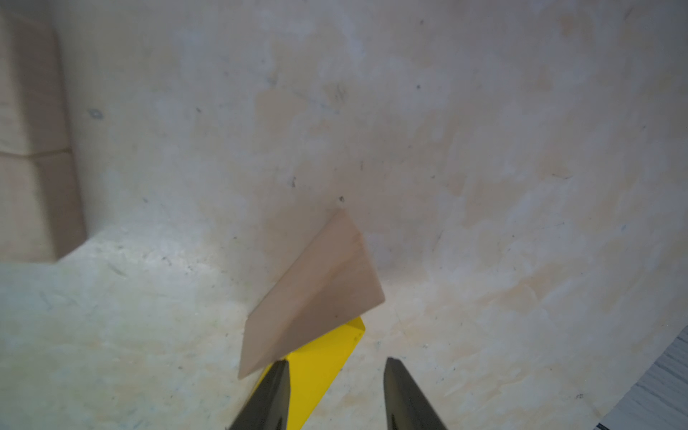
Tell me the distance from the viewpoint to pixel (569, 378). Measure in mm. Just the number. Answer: 224
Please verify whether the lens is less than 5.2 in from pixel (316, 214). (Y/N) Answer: Y
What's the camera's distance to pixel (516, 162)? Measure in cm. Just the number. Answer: 11.6
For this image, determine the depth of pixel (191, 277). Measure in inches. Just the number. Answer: 3.8
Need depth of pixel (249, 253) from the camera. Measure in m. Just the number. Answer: 0.099
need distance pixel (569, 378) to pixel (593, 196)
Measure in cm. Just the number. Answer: 18.6
